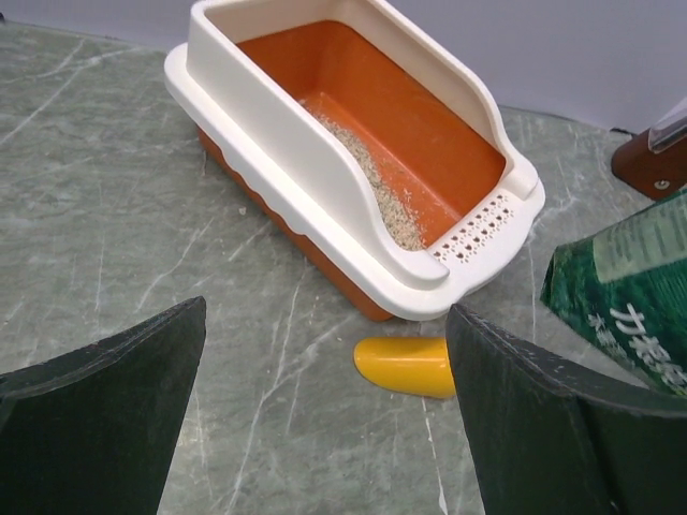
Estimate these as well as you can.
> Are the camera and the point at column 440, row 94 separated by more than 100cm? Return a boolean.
False
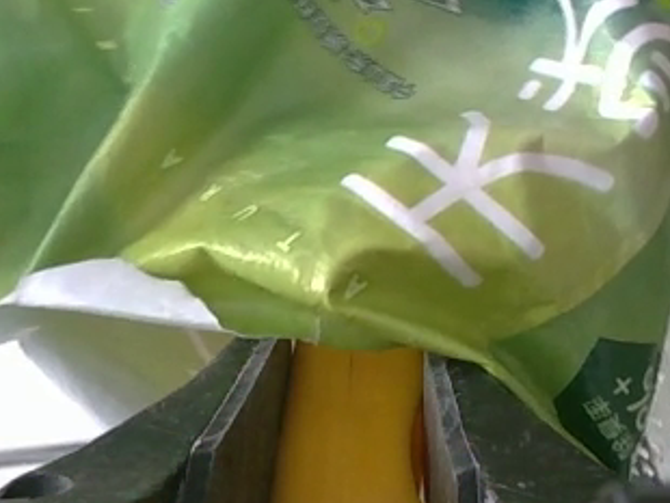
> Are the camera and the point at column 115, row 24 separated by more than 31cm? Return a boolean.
False
